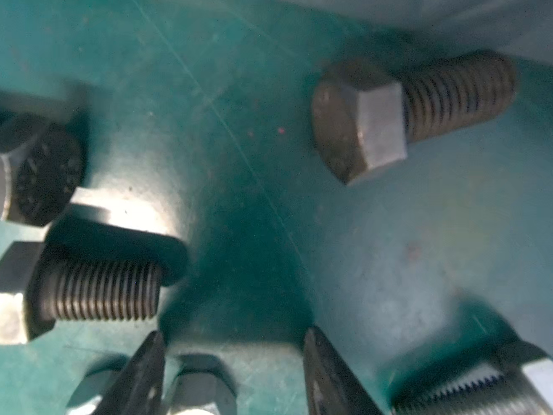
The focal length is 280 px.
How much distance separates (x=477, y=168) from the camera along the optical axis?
0.090m

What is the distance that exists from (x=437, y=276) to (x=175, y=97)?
93 millimetres

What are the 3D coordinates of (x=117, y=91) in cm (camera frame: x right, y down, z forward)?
(-4.3, -3.0, 6.9)

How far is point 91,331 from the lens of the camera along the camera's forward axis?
8.8cm

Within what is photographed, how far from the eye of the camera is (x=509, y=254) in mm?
99

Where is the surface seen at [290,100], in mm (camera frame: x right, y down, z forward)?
(3, -27, 77)

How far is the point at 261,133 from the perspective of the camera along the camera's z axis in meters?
0.078

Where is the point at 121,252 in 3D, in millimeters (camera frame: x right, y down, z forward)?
(-49, 13, 82)

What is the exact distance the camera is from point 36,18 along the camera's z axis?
0.061m

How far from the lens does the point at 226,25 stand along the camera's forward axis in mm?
69

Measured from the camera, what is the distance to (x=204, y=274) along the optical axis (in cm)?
8.8

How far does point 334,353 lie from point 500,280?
5.6 cm

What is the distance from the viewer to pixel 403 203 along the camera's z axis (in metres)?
0.090

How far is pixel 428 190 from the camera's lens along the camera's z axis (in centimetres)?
9.0

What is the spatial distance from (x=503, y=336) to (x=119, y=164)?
0.131m

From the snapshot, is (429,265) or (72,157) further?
(429,265)

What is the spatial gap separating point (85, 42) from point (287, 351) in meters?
0.106

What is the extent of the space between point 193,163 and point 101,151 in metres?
0.027

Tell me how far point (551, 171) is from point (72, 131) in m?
0.135

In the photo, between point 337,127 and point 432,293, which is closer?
point 337,127

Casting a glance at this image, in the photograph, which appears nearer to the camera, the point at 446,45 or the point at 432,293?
the point at 446,45
